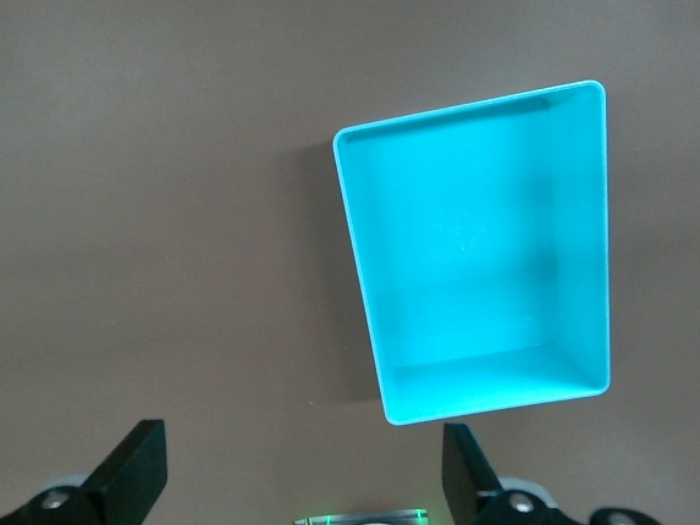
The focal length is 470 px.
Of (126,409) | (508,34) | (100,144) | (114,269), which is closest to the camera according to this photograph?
(508,34)

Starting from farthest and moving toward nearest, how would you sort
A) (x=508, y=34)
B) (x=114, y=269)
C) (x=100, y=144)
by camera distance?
(x=114, y=269)
(x=100, y=144)
(x=508, y=34)

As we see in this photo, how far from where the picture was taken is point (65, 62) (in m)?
0.495

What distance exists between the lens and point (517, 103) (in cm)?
50.7

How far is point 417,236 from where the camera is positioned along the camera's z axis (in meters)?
0.554

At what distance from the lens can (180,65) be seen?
49.6 cm

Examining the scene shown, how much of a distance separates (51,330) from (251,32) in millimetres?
443

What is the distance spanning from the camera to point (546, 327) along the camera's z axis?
0.583 meters

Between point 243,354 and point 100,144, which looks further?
point 243,354

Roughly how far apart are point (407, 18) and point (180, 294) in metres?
0.406

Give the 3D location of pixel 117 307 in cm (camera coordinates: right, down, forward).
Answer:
(-29.0, 5.6, 58.3)

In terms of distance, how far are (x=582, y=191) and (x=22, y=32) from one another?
59.8cm

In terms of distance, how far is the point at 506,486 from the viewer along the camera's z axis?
0.656 metres

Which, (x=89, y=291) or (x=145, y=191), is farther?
(x=89, y=291)

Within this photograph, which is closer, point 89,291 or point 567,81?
point 567,81

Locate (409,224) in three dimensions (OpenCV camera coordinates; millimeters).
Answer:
(69, -45, 550)

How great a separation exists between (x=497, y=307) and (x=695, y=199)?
0.250m

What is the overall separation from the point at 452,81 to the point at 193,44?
276 millimetres

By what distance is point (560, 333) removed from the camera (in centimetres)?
57.7

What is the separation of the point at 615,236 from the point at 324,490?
51.0 centimetres

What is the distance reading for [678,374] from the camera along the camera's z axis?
61.0 centimetres

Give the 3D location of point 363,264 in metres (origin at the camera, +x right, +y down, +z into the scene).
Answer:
(0.016, 0.002, 0.563)

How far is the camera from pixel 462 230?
551mm
